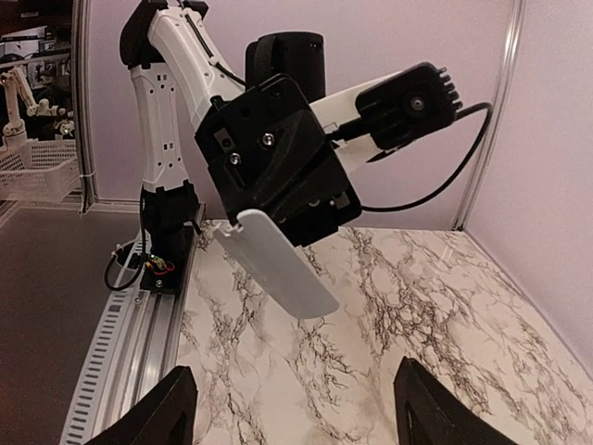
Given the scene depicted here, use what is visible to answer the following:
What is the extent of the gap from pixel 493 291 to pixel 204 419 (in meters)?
0.611

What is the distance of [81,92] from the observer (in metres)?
0.560

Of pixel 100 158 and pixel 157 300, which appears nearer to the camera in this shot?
pixel 157 300

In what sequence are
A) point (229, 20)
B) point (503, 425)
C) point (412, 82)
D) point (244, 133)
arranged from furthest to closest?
point (229, 20)
point (503, 425)
point (244, 133)
point (412, 82)

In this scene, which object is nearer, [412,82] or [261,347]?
[412,82]

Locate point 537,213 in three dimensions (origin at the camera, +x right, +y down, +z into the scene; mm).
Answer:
(583, -16, 593)

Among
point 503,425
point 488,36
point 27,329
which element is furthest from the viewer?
point 488,36

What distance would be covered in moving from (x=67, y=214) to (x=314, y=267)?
0.584 metres

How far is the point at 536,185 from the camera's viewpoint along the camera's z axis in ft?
1.967

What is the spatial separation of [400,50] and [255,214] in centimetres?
70.2

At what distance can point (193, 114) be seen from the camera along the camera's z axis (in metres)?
0.321

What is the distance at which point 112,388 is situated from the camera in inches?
12.39

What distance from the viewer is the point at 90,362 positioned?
13.28 inches

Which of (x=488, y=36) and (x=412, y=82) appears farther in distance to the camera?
(x=488, y=36)

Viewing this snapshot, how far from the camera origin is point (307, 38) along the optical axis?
226 millimetres

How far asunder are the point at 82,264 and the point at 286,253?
542mm

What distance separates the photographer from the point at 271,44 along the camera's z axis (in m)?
0.228

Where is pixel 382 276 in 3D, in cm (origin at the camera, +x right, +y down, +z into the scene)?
(17.9, 10.9, 59.3)

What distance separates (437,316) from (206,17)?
0.727m

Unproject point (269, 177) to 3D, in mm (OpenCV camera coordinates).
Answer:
(-8, -17, 125)

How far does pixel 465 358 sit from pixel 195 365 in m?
0.407

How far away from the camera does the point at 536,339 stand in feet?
1.501

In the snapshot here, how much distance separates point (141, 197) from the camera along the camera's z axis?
487mm
